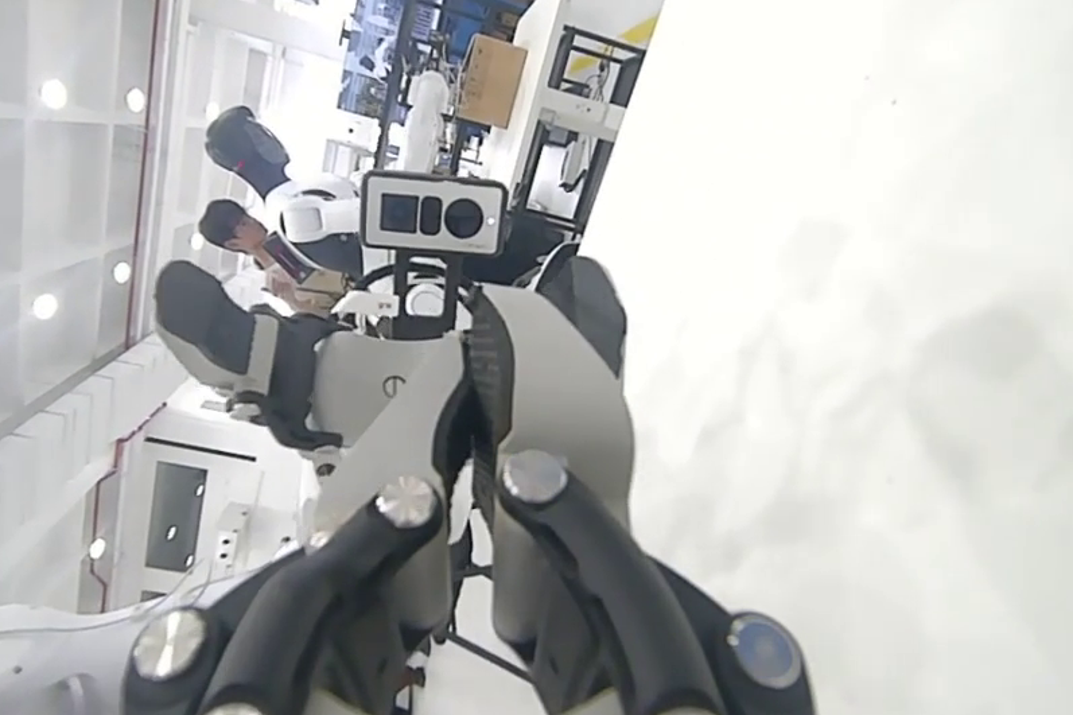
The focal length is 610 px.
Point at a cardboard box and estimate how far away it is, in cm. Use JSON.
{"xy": [494, 65], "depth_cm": 171.9}
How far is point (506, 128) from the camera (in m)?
1.790
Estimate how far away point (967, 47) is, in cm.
22.9
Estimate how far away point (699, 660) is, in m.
0.067
